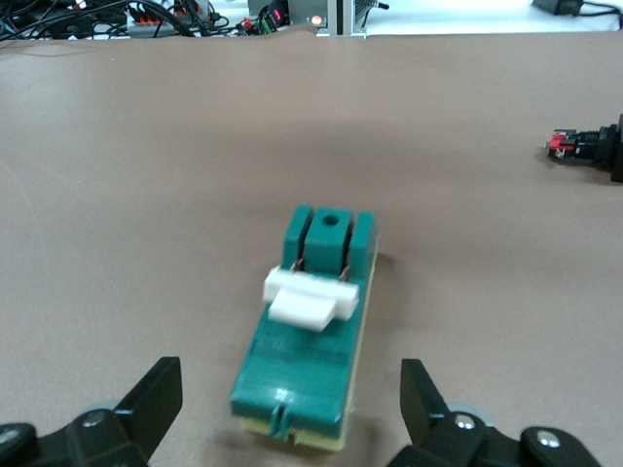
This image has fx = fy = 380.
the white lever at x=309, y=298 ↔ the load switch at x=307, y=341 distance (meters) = 0.018
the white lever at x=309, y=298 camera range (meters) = 0.156
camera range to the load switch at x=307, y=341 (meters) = 0.158
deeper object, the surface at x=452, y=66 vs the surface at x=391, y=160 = surface at x=452, y=66
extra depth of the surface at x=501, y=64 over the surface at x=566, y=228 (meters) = 0.236
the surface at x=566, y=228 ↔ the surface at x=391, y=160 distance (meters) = 0.138
